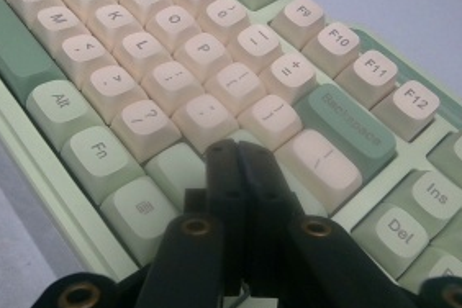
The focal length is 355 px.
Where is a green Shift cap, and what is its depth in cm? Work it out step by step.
Position in the image: (176, 169)
Edges: (160, 189), (199, 156)
Span in pixels = √((199 - 160)² + (189 - 156)²) = 51 px
Real span ≈ 1.6 cm
Distance from the camera = focal length × real span / span in pixels = 355 × 1.6 / 51 = 11.1 cm
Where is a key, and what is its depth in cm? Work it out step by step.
Position in the image: (203, 117)
Edges: (184, 133), (224, 107)
Span in pixels = √((224 - 184)² + (133 - 107)²) = 48 px
Real span ≈ 1.7 cm
Distance from the camera = focal length × real span / span in pixels = 355 × 1.7 / 48 = 12.6 cm
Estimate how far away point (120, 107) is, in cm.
11.9
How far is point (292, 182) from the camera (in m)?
0.11
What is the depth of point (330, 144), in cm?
11.9
